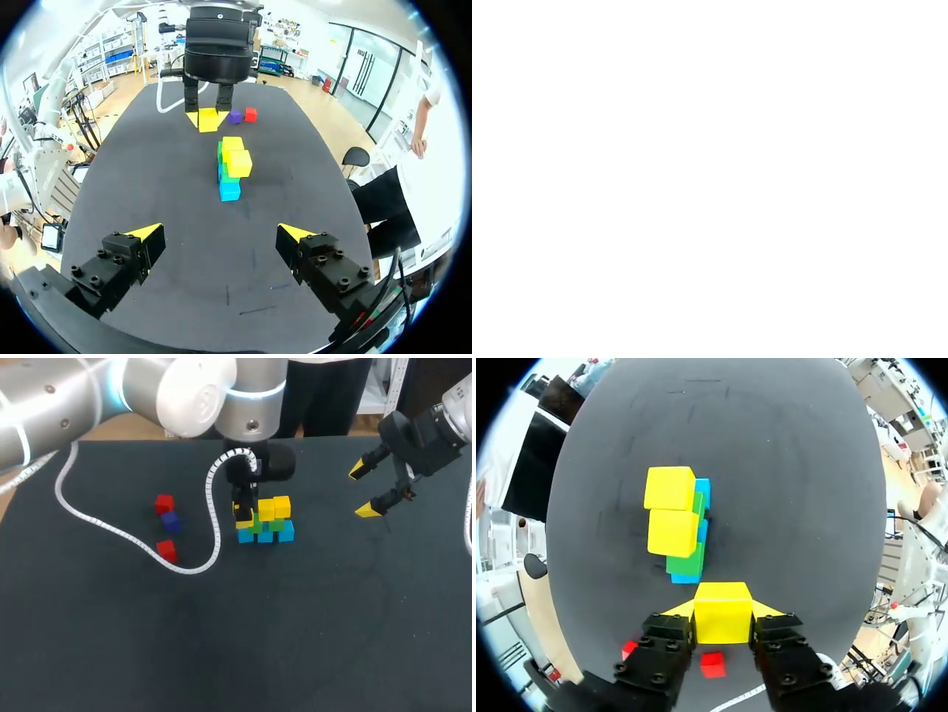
Input: Could you check if the yellow cube located at (723, 613) is closer to the camera than 4.9 cm?
A: Yes
B: No
Output: B
Input: What's the depth to the desk located at (794, 504)?
A: 10 cm
B: 3 cm
C: 19 cm
D: 5 cm
Output: C
Input: Estimate the distance that separates the yellow cube located at (723, 613) and the spot at (619, 571).
A: 63 cm
B: 34 cm
C: 18 cm
Output: C
Input: Estimate the distance from the camera to the spot at (742, 598).
A: 15 cm
B: 8 cm
Output: B
Input: How far is it from the desk located at (794, 504) over to the spot at (661, 594)?
A: 21 cm
B: 45 cm
Output: A
